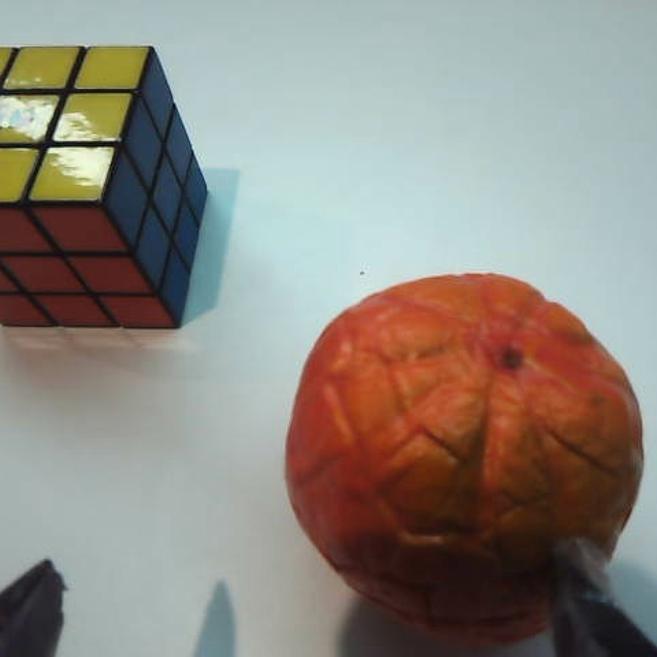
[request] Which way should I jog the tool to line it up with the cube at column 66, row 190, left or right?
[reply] left
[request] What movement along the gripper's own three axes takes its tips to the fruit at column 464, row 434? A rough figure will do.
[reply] right: 1 inch, up: 1 inch and forward: 0 inches
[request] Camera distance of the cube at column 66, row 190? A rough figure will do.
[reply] about 6 inches
